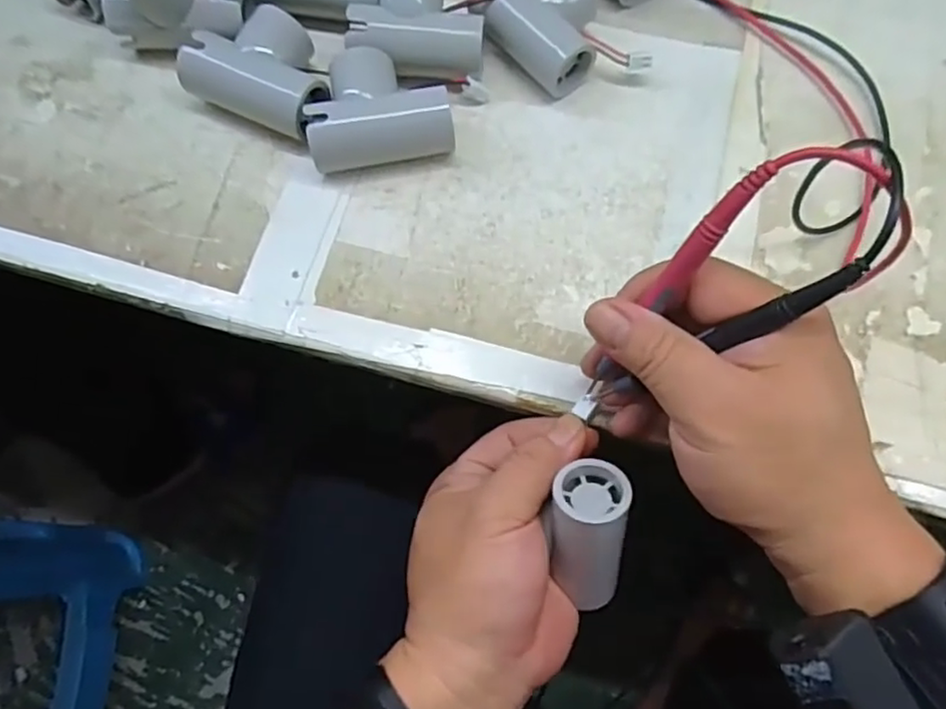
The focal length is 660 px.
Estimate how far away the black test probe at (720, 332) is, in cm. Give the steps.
Endpoints: (594, 398), (865, 272)
Real size ≈ 11.7 cm
Size in the image = √((865 − 594)² + (398 − 272)²) = 299 px
Distance = focal length × real size ÷ size in the image = 660 × 11.7 ÷ 299 = 25.8 cm
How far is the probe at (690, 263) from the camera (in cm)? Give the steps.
Endpoints: (767, 161), (584, 397)
Real size ≈ 11.8 cm
Size in the image = √((767 − 584)² + (397 − 161)²) = 299 px
Distance = focal length × real size ÷ size in the image = 660 × 11.8 ÷ 299 = 26.0 cm
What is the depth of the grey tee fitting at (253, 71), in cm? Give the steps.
Endpoints: (193, 35), (330, 94)
Real size ≈ 8.0 cm
Size in the image = √((330 − 193)² + (94 − 35)²) = 149 px
Distance = focal length × real size ÷ size in the image = 660 × 8.0 ÷ 149 = 35.4 cm
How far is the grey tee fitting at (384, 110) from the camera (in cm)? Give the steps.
Endpoints: (302, 112), (451, 112)
Real size ≈ 8.0 cm
Size in the image = 451 − 302 = 149 px
Distance = focal length × real size ÷ size in the image = 660 × 8.0 ÷ 149 = 35.4 cm
